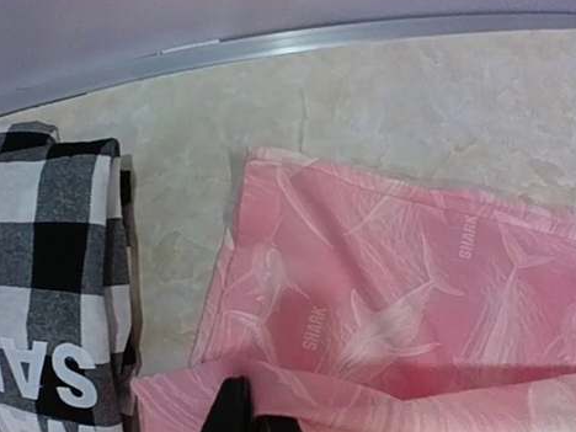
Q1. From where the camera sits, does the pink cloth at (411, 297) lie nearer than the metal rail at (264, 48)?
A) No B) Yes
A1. B)

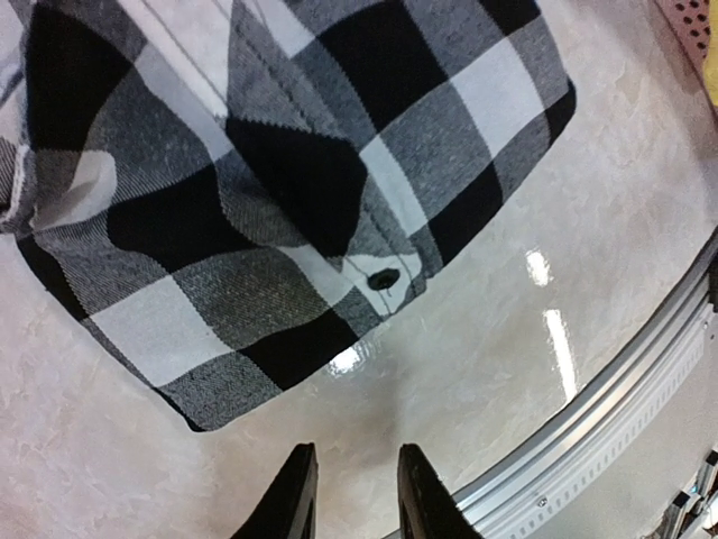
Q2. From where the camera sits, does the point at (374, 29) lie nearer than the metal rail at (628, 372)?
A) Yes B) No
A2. A)

